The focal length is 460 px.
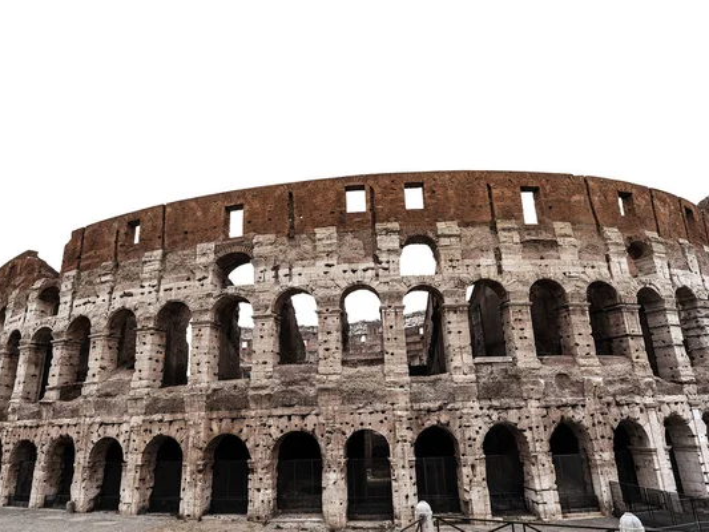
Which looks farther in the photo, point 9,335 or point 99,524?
point 9,335

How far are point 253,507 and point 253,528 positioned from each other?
723 millimetres

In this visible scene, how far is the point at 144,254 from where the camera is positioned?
603 inches

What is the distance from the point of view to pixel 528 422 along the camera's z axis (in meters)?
12.2

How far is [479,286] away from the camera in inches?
653

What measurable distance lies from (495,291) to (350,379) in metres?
5.54

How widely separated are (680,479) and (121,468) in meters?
17.0

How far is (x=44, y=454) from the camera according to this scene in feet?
47.9

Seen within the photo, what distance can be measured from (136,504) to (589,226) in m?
15.9

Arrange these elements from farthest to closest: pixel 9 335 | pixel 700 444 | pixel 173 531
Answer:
pixel 9 335, pixel 700 444, pixel 173 531

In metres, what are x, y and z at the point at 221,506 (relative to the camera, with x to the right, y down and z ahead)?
(-3.74, 6.75, 12.84)

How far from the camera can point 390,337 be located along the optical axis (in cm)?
1293

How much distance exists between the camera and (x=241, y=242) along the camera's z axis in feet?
47.8

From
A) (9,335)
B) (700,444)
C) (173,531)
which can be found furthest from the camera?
(9,335)

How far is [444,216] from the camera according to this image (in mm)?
14192

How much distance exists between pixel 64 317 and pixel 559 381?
53.6 ft

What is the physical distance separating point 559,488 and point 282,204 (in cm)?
1138

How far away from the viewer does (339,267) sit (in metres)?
13.7

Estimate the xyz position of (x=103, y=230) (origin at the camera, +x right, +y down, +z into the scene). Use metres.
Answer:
(-9.18, -1.29, 16.66)

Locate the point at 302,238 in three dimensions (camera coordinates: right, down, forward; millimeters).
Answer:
(-1610, -846, 14180)

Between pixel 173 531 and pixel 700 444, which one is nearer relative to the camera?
pixel 173 531

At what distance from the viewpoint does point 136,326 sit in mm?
15919
